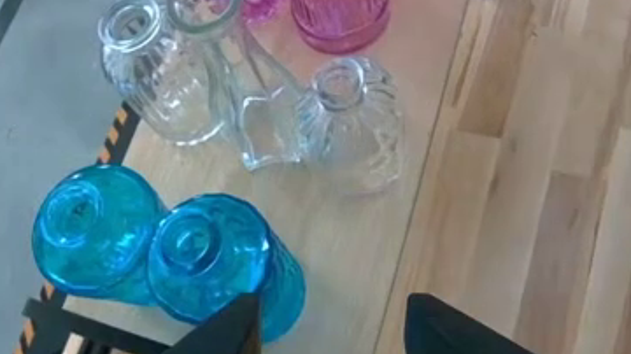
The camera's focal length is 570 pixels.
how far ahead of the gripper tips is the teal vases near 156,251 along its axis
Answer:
13.5cm.
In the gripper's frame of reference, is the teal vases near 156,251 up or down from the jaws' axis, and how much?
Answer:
4.3cm down.
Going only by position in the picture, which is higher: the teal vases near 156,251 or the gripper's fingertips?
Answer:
The teal vases near 156,251.
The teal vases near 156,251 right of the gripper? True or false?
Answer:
False.
